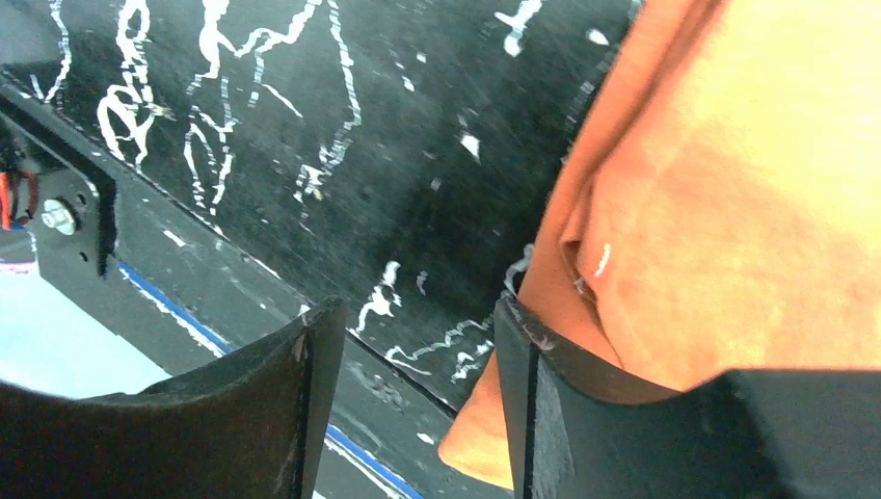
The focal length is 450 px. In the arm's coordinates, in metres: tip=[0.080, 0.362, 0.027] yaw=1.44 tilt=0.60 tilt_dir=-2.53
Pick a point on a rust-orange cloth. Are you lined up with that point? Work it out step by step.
Rust-orange cloth: pixel (711, 224)
Spot straight below the gripper: (435, 288)
Gap right in the picture ≈ 0.079 m
Gap up in the picture ≈ 0.040 m
Picture right, in the arm's axes = (cos(yaw), sin(yaw)) = (cos(1.44), sin(1.44)) = (0.130, 0.991)
Picture up, in the arm's axes = (-sin(yaw), cos(yaw)) = (-0.991, 0.130)
Move = gap right × picture right + gap up × picture up = 0.079 × (0.130, 0.991) + 0.040 × (-0.991, 0.130) = (-0.029, 0.083) m
Target = tip + move = (0.080, 0.362) + (-0.029, 0.083) = (0.051, 0.445) m
Length of the move = √((-0.029)² + 0.083²) = 0.088 m
Lined up (within 0.02 m)? 0.088 ≥ 0.02, so no
